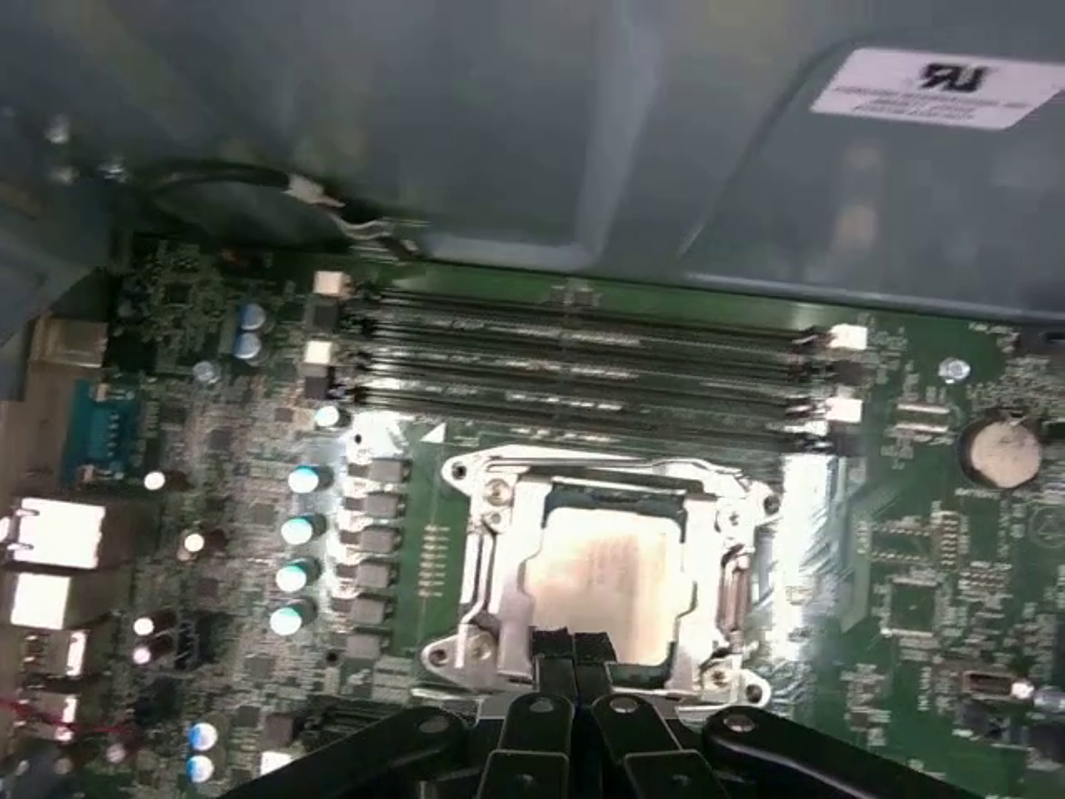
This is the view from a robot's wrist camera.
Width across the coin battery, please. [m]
0.023 metres.
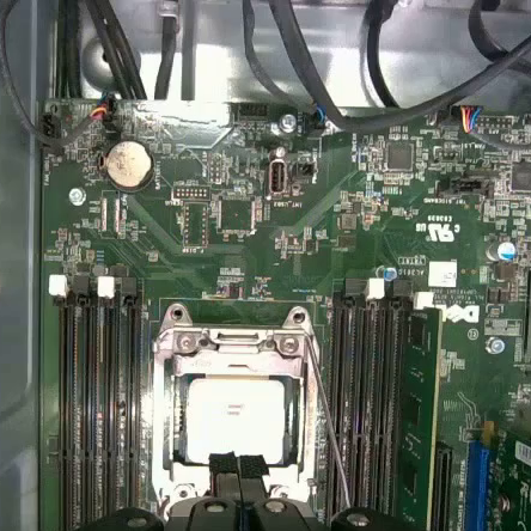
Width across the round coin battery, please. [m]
0.021 metres.
